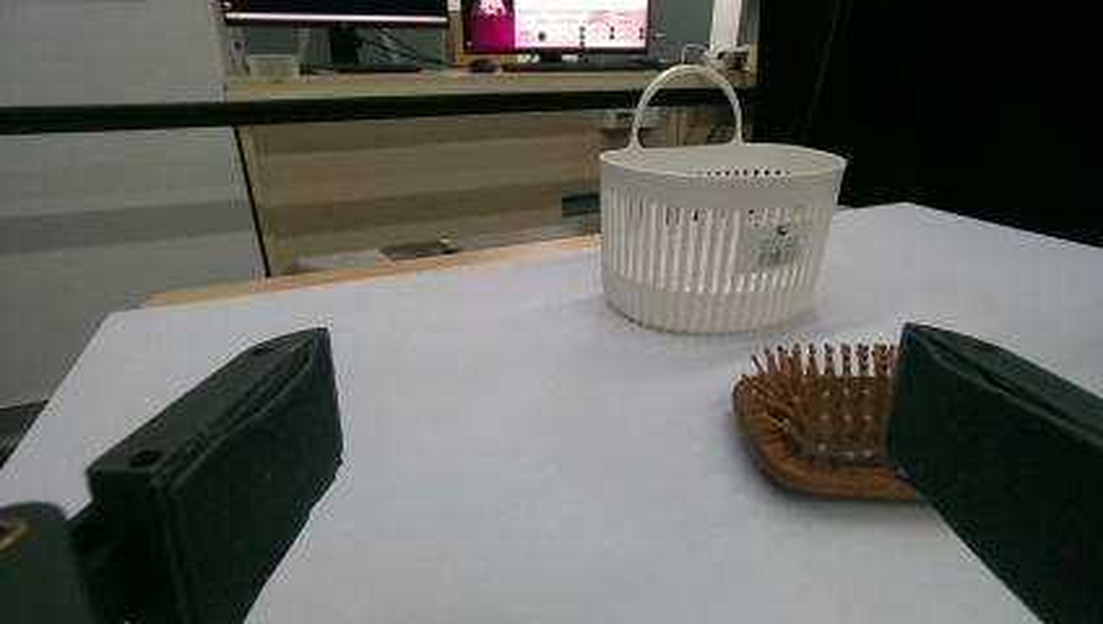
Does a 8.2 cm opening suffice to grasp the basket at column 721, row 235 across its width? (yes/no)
no
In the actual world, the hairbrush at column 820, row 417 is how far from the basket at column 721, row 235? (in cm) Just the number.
13
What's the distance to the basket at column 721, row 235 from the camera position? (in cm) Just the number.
32
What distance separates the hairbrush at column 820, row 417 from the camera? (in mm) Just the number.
229
